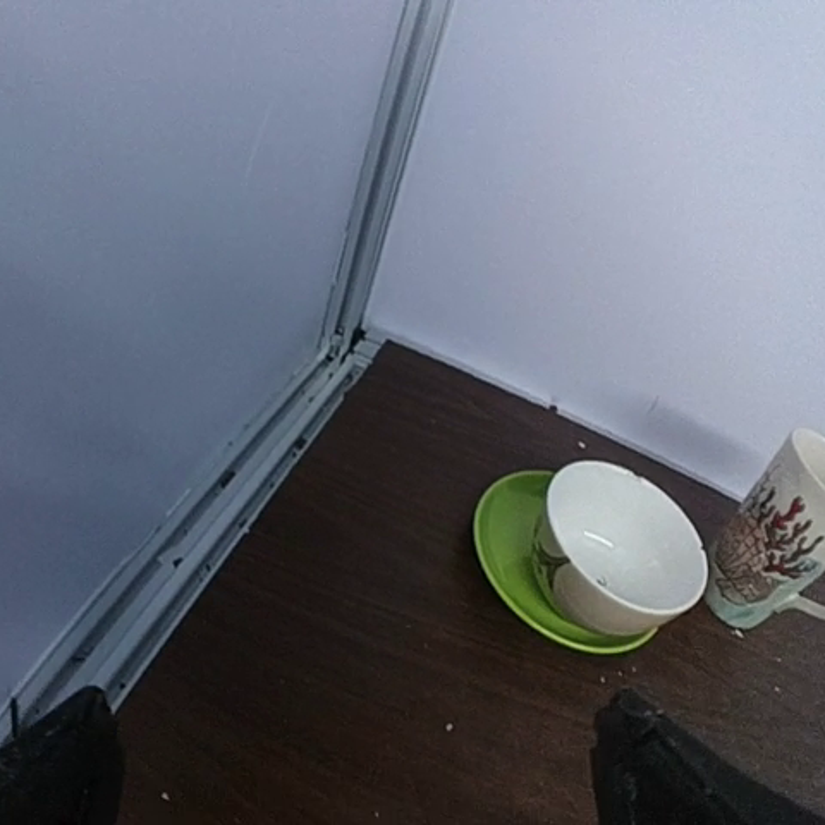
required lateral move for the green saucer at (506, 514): Right
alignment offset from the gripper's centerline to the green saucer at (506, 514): Right 4 in, down 5 in
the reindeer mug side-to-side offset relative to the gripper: Right 11 in
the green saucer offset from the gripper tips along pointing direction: 10 in
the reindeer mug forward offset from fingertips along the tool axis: 7 in
